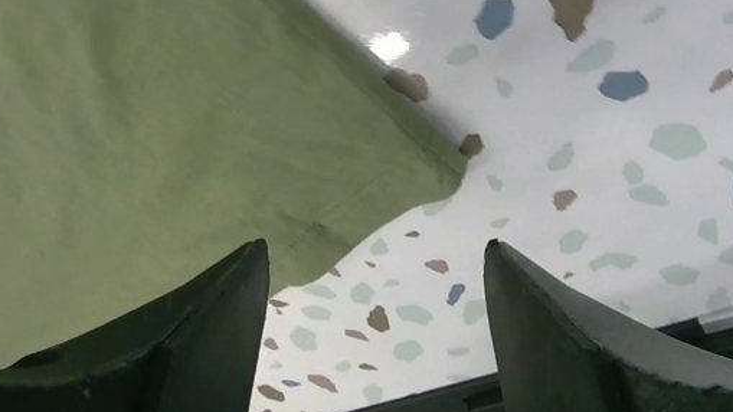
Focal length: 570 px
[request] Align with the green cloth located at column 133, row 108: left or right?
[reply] left
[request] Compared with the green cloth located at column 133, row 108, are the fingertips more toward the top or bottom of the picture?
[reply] bottom
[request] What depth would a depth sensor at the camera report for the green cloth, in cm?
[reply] approximately 24.0 centimetres
